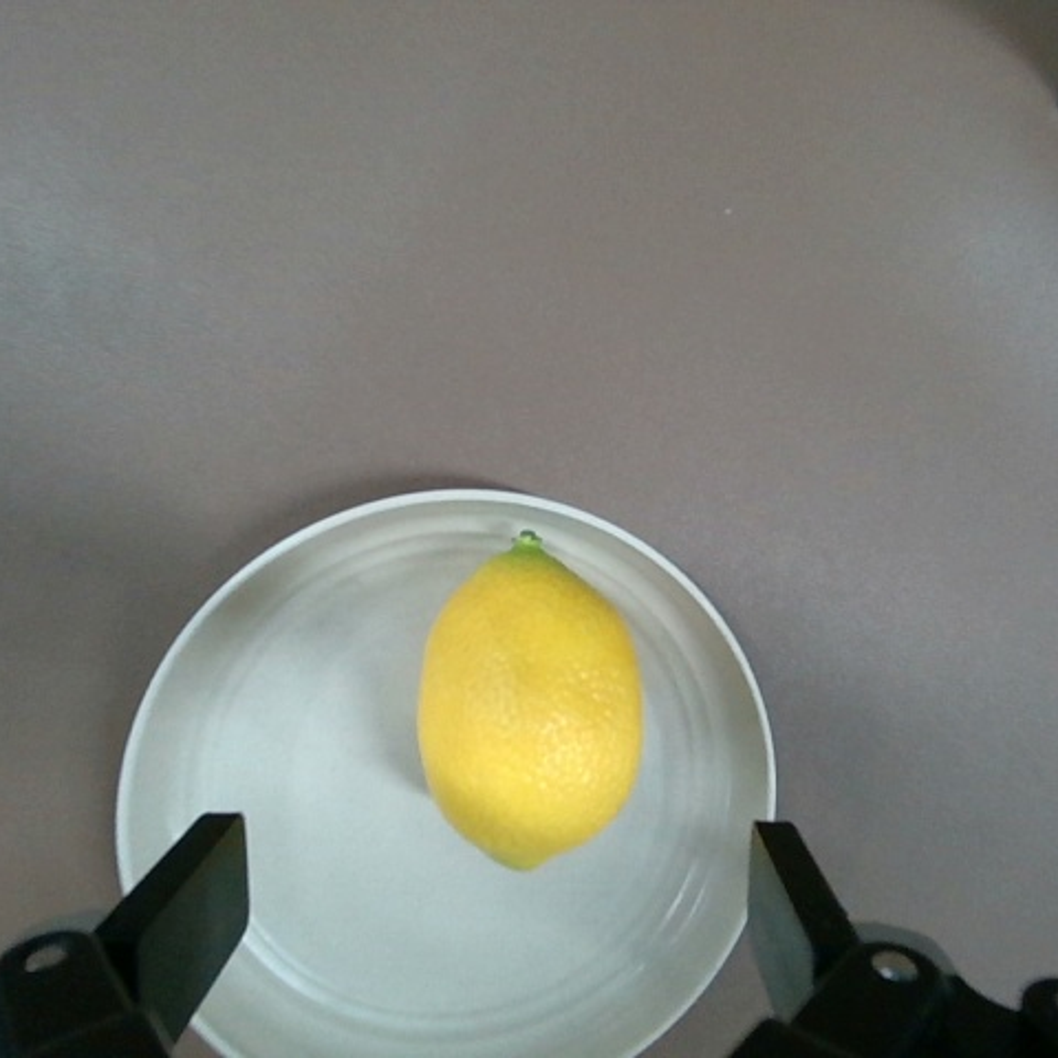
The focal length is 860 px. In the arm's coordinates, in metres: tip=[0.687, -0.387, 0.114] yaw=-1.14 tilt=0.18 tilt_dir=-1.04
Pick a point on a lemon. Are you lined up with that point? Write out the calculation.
Lemon: pixel (527, 706)
Going straight down, the gripper lands at: (474, 768)
Error right in the picture: about 0.014 m
Error up in the picture: about 0.017 m
Picture right, in the arm's axes = (cos(yaw), sin(yaw)) = (cos(-1.14), sin(-1.14)) = (0.418, -0.909)
Picture up, in the arm's axes = (-sin(yaw), cos(yaw)) = (0.909, 0.418)
Move = error right * picture right + error up * picture up = 0.014 * (0.418, -0.909) + 0.017 * (0.909, 0.418) = (0.021, -0.006) m
Target = tip + move = (0.687, -0.387) + (0.021, -0.006) = (0.708, -0.393) m
Distance to move = sqrt(0.021^2 + (-0.006)^2) = 0.022 m
Lined up (within 0.02 m)? 0.022 >= 0.02, so no
